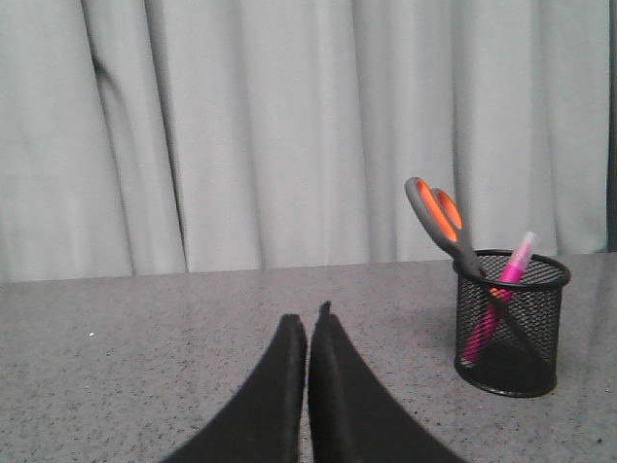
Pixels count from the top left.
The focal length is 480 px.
What distance is the spot at (37, 52) from the camera at?
A. 58.5 cm B. 174.3 cm C. 84.2 cm D. 121.1 cm
=> A. 58.5 cm
How far apart are the spot at (37, 52) and the spot at (598, 241) in real space, point to point?
A. 160.5 cm B. 85.1 cm
=> B. 85.1 cm
What depth would a depth sensor at the camera report for the spot at (49, 59)?
A. 58.8 cm B. 97.0 cm C. 35.6 cm
=> A. 58.8 cm
how far is the spot at (49, 59) from the spot at (197, 151) in real life
A. 20.6 cm B. 11.0 cm
=> A. 20.6 cm
Tell me the distance between the camera and the spot at (276, 394).
A. 4.1 cm B. 7.9 cm
=> B. 7.9 cm
Is the spot at (598, 241) at less than 140 cm from the camera?
A. Yes B. No
=> A. Yes
Which one is closer to the lens, the spot at (197, 151) or the spot at (609, 420), in this image?
A. the spot at (197, 151) B. the spot at (609, 420)
=> B. the spot at (609, 420)
